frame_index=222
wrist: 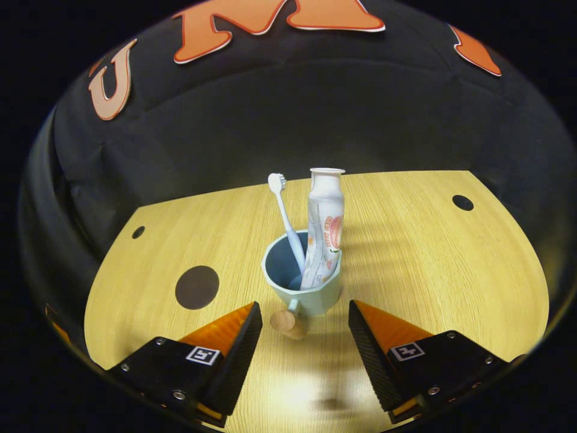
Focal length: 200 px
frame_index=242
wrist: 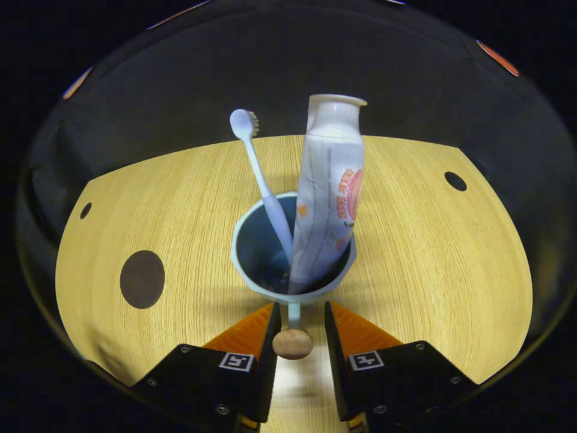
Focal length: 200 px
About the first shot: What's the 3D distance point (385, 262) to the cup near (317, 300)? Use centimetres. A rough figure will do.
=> 15 centimetres
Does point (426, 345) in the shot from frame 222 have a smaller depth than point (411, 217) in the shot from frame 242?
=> Yes
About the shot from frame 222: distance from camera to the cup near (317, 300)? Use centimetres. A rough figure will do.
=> 17 centimetres
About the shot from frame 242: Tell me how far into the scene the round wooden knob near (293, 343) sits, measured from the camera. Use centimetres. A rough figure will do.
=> 9 centimetres
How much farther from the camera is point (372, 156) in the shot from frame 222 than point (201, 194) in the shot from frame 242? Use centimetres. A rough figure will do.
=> 9 centimetres
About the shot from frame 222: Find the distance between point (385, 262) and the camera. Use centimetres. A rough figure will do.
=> 26 centimetres
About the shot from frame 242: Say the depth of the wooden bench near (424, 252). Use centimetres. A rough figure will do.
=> 21 centimetres
